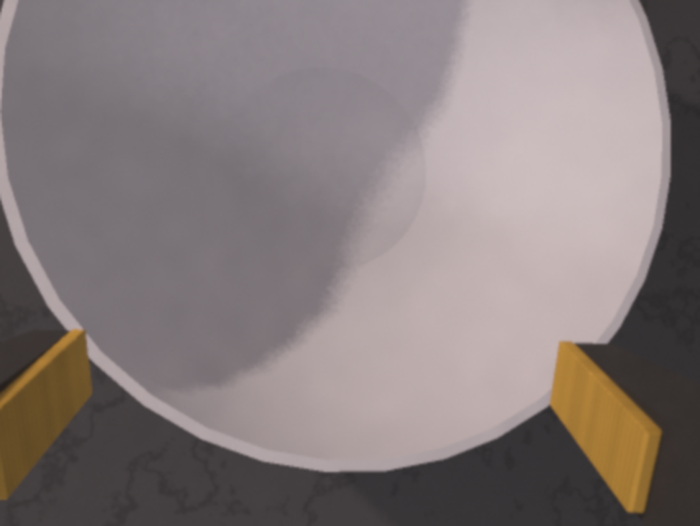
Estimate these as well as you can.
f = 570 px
distance from camera to the bowl at (331, 186)? [cm] No need to be exact. Spell it out.
Answer:
twenty-one centimetres
Check if the spot at (334, 464) is closer to camera than the spot at (516, 30).
Answer:
yes
Which one is farther, camera-wise: the spot at (137, 114) or the spot at (372, 106)?
Answer:
the spot at (372, 106)
What's the z-distance of the spot at (552, 204) from the camera? [cm] No need to be exact. Spell it out.
Answer:
twenty-one centimetres
